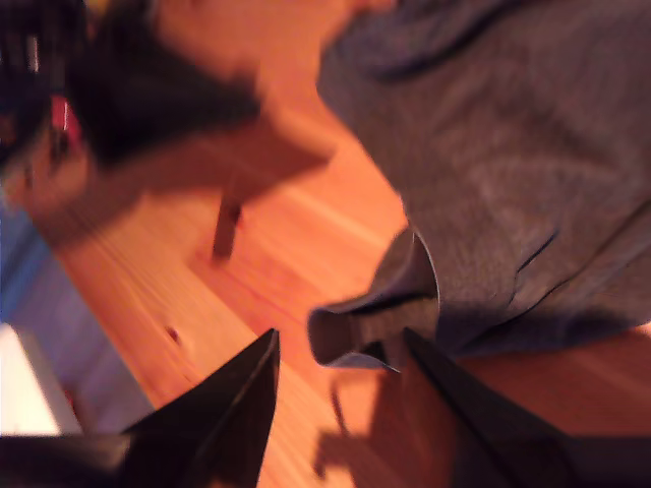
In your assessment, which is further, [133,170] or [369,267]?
[133,170]

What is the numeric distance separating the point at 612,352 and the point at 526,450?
156 mm

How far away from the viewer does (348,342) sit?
0.25 m

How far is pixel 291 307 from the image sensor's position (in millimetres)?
289

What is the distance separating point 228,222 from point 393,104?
0.15m

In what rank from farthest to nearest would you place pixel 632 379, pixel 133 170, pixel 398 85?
pixel 133 170 > pixel 398 85 > pixel 632 379

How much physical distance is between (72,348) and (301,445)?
0.875ft

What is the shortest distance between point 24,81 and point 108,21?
4.9cm

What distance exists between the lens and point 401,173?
0.893ft

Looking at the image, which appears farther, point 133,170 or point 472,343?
point 133,170

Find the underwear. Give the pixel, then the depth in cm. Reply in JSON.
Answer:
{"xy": [510, 173], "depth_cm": 22.4}

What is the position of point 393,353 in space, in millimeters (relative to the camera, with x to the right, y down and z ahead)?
(32, 56, 238)

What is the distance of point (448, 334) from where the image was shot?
0.21 metres

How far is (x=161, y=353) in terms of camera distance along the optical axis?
0.34 m

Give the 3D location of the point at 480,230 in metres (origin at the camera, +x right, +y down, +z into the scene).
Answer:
(0.069, -0.006, 0.213)

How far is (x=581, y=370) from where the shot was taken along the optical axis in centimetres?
19.6

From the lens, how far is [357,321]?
257mm

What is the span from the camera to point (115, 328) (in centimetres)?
37.7
